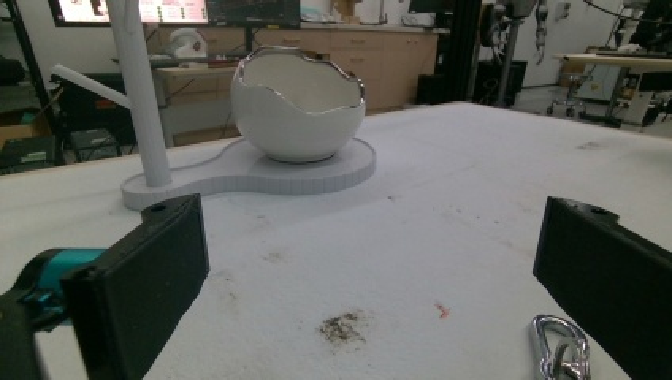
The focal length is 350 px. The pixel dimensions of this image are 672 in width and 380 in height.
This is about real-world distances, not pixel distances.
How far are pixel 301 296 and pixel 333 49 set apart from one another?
2692mm

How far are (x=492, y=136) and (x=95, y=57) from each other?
2481 millimetres

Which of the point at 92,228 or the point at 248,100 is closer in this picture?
the point at 92,228

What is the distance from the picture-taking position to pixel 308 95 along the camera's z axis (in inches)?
15.60

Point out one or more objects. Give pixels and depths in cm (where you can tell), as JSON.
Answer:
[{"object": "bowl", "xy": [298, 106]}, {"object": "small clip", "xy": [558, 349], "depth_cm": 16.0}]

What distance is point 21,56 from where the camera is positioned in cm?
198.6

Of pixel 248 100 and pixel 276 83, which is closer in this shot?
pixel 248 100

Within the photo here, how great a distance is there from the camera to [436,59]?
3.295 m

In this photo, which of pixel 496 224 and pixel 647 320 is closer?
pixel 647 320

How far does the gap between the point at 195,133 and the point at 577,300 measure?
2179 millimetres

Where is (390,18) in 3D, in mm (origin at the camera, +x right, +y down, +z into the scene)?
(485, -1535, 3053)

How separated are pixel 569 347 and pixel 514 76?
389.3 centimetres

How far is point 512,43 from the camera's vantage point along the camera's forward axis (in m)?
2.935

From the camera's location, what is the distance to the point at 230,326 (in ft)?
0.542

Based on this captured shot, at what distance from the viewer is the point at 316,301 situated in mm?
184

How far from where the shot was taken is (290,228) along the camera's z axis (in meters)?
0.254

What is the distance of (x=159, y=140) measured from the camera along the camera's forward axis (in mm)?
283

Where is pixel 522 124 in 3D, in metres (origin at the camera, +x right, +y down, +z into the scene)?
(0.334, -0.119, 0.614)
